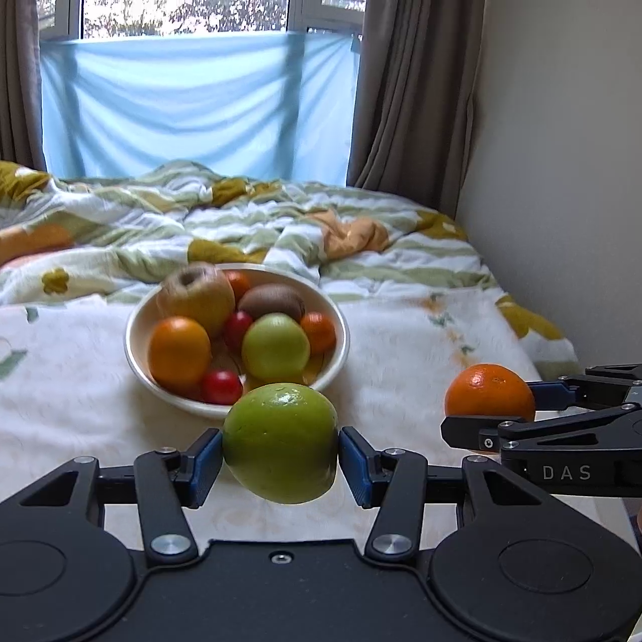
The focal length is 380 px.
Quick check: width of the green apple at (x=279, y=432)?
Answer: ~42 millimeters
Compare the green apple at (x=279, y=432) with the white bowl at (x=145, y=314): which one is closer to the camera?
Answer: The green apple
